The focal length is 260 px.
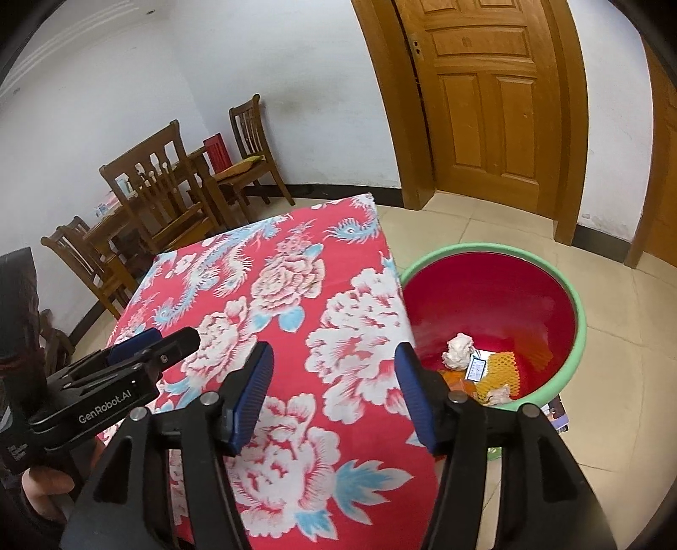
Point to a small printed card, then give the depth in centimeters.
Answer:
[477, 367], 41.2 centimeters

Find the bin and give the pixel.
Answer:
(493,310)

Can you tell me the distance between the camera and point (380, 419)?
0.185 metres

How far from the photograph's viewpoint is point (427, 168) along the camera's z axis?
4.514 feet

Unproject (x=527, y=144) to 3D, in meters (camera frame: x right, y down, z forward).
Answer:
(0.966, -0.683, 0.912)

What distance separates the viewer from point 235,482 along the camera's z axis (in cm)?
16.4

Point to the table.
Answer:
(296, 322)

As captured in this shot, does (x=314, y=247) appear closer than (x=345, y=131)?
Yes

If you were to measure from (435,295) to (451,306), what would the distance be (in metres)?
0.048

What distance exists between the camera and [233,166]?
5.610ft

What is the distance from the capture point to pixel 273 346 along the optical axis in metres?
0.272

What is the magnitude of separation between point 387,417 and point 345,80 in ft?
4.886

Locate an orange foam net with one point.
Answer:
[502,370]

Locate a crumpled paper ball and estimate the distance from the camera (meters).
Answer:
(458, 350), 0.419 meters

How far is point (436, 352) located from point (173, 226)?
47.49 inches

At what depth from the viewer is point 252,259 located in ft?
1.389

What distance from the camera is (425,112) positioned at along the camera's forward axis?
119.6cm

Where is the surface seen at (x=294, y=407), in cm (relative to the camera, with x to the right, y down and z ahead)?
(-3.7, 11.4, 21.2)

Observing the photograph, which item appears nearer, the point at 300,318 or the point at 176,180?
the point at 300,318

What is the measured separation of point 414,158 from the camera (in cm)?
125.5

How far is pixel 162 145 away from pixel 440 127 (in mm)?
1429

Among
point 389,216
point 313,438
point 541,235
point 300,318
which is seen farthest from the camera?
point 389,216
